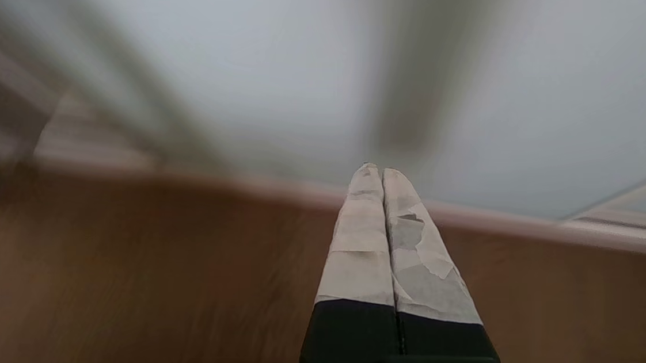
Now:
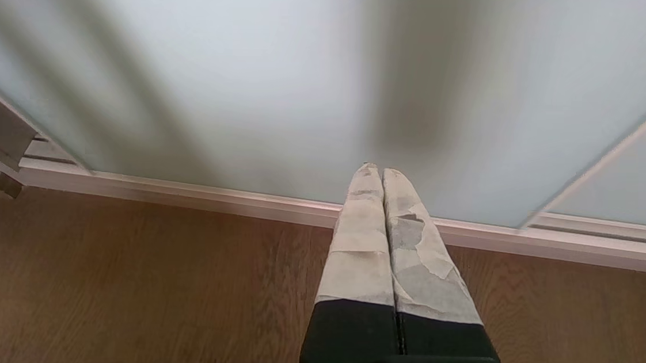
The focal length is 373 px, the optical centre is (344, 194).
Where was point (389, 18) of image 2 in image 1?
[388, 55]
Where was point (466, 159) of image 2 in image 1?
[456, 160]
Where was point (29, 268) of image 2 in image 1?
[57, 244]
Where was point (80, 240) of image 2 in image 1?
[101, 218]
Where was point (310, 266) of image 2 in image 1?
[313, 242]
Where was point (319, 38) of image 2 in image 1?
[325, 67]
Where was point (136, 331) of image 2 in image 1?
[158, 300]
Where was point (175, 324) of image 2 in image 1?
[193, 295]
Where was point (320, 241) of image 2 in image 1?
[322, 220]
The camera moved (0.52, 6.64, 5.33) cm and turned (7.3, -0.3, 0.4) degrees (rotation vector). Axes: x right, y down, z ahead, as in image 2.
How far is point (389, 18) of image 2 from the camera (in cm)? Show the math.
Match in image 1: (388, 55)
Lens distortion: small
Without the rotation = (388, 55) rotated by (-7.3, 0.3, -0.4) degrees = (388, 107)
Shift in y = 107 - 18 = 89 px
Pixels from centre = 107 - 194 = -87 px
Depth = (focal length * move down - pixels from centre * move ahead) / shift = (373 * 6.64 - (-87) * 5.33) / 89 = (2476.72 - (-463.71)) / 89 = 2940.43 / 89 = 33.0 cm
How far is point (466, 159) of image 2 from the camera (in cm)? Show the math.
Match in image 1: (456, 160)
Lens distortion: small
Without the rotation = (456, 160) rotated by (-7.3, 0.3, -0.4) degrees = (458, 207)
Shift in y = 207 - 159 = 48 px
Pixels from centre = 207 - 194 = 13 px
Depth = (focal length * move down - pixels from centre * move ahead) / shift = (373 * 6.64 - 13 * 5.33) / 48 = (2476.72 - 69.29) / 48 = 2407.43 / 48 = 50.2 cm
